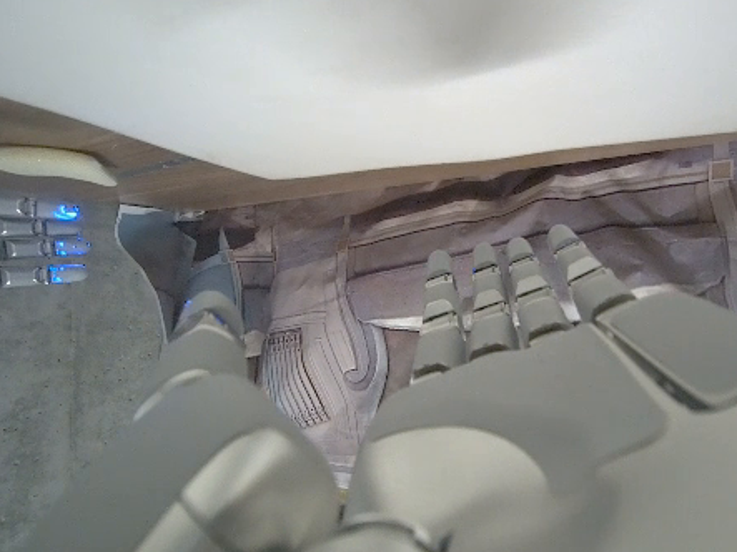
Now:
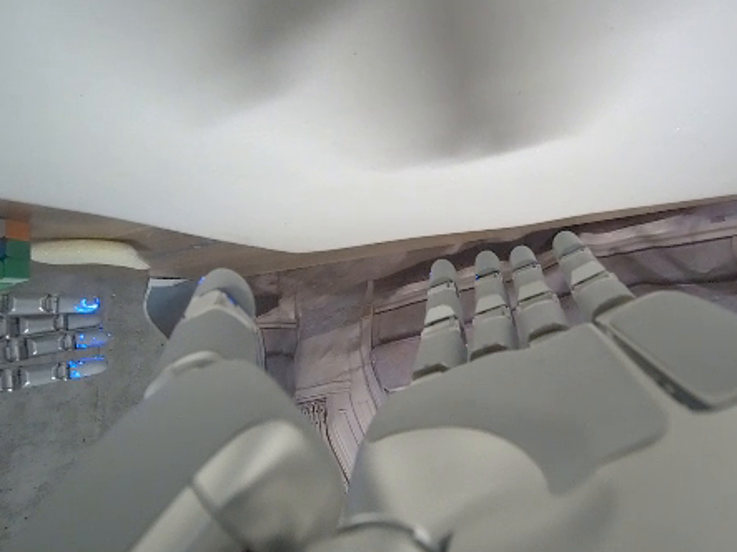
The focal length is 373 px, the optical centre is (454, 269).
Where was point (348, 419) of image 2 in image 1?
[323, 348]
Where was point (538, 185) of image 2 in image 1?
[507, 108]
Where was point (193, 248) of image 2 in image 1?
[163, 168]
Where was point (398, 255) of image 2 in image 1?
[376, 190]
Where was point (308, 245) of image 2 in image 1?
[282, 169]
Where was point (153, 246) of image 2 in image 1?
[120, 163]
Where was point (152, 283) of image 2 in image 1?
[122, 210]
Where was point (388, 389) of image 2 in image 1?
[362, 321]
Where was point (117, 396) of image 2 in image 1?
[91, 320]
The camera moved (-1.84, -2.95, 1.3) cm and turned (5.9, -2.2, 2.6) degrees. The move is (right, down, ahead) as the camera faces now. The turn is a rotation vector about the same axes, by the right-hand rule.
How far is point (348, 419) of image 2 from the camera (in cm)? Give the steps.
Match in image 1: (323, 348)
Lens distortion: small, but non-square pixels can throw off triangulation
Depth ≈ 63.4 cm
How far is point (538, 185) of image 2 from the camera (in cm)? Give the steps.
Match in image 1: (507, 108)
Lens distortion: small, but non-square pixels can throw off triangulation
Depth ≈ 31.1 cm
